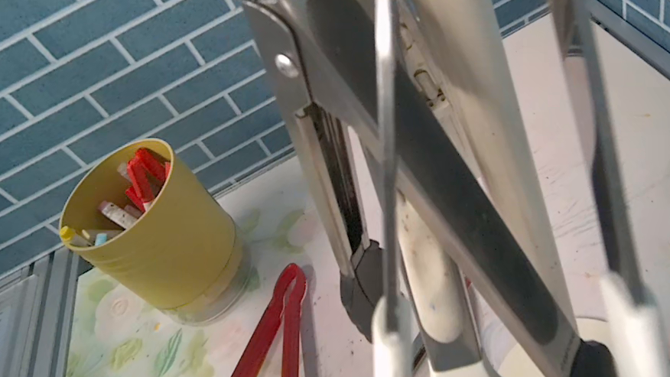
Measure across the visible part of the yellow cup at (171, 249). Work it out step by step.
True size ≈ 18.7 cm
Opposite edges: (91, 169), (228, 305)
Apparent size = √((228 - 91)² + (305 - 169)²) = 193 px
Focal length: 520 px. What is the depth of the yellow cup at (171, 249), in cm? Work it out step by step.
Distance = focal length × true size / apparent size = 520 × 18.7 / 193 = 50.4 cm
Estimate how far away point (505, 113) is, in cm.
13.9
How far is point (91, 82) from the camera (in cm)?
58.4
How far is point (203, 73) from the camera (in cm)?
62.1
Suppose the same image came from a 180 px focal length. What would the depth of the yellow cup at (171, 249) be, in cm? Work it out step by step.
Distance = focal length × true size / apparent size = 180 × 18.7 / 193 = 17.4 cm
